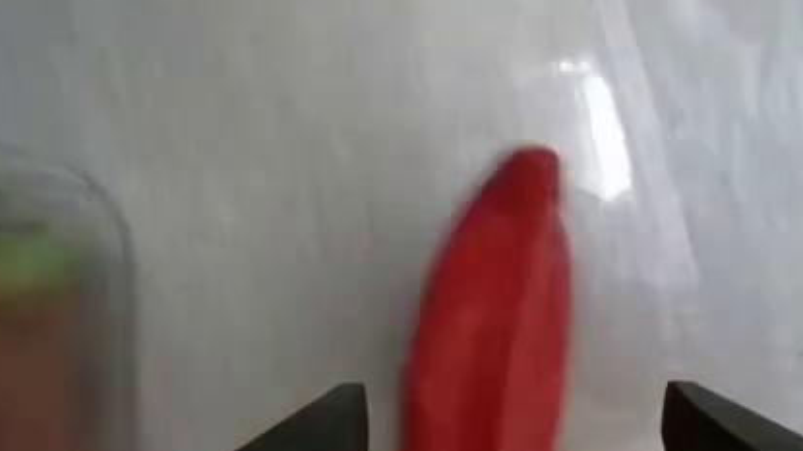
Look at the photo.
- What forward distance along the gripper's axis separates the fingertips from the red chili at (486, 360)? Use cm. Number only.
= 2.6
